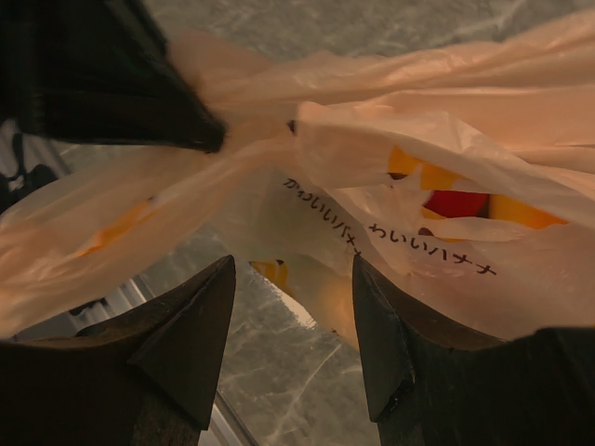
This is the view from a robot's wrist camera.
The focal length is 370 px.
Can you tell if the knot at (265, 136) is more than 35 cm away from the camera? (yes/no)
no
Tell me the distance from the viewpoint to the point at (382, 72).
~12.7 cm
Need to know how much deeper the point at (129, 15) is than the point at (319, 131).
~2.3 cm
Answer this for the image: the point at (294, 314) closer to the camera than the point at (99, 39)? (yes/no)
no
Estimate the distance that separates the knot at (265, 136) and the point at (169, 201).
~5.7 cm
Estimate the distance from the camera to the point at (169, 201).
~15.9 cm
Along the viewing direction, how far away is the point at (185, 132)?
~17.6 cm
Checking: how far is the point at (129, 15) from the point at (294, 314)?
~27.3 cm
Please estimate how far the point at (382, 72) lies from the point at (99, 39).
~11.0 cm
